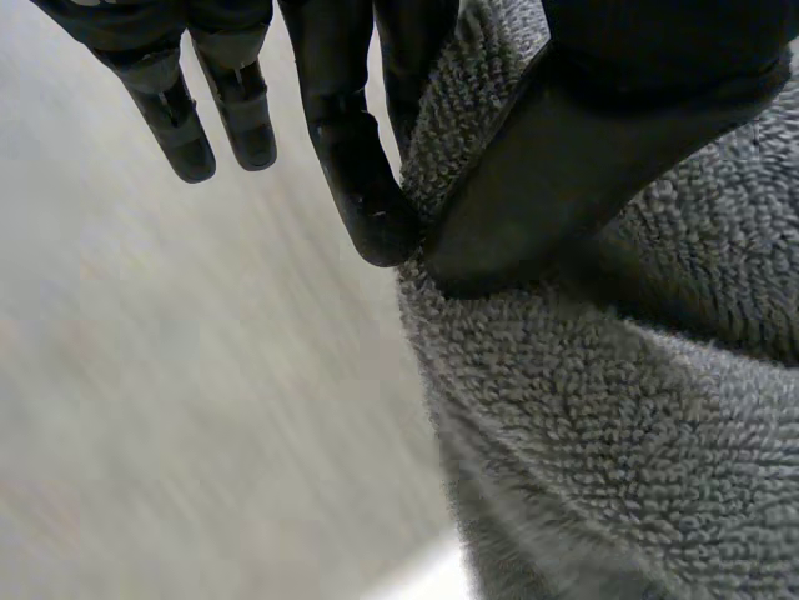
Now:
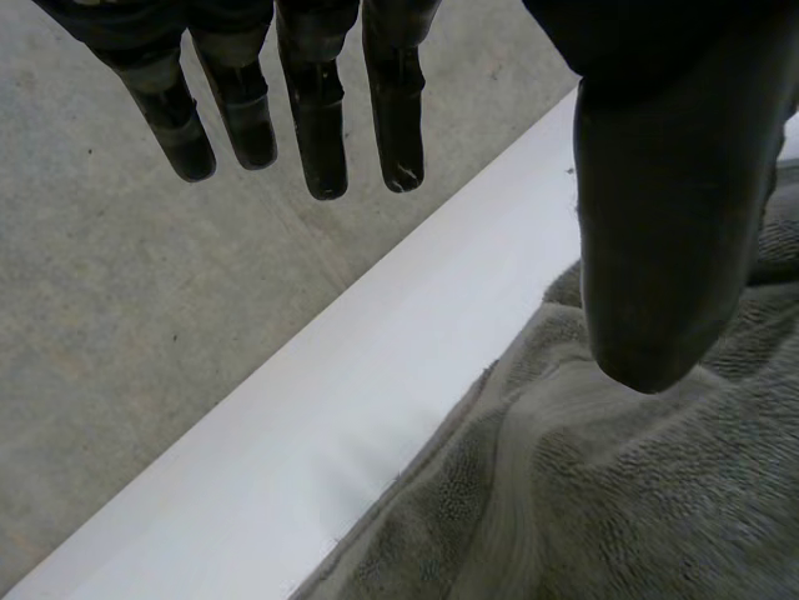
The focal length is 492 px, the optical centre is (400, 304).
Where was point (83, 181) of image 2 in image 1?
[203, 390]
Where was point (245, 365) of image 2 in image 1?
out of view
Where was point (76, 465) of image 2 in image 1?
out of view
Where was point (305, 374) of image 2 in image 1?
out of view
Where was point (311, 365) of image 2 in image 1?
out of view
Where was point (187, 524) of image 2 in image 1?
out of view
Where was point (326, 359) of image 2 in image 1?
out of view
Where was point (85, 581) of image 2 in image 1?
out of view
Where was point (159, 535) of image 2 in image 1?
out of view
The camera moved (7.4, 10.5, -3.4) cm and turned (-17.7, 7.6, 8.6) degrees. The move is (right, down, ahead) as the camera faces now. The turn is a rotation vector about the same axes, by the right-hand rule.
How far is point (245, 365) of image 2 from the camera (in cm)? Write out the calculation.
In image 1: out of view, so can't triangulate
Estimated depth ~ 64.4 cm
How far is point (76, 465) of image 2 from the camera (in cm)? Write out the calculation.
In image 1: out of view, so can't triangulate
Estimated depth ~ 56.6 cm
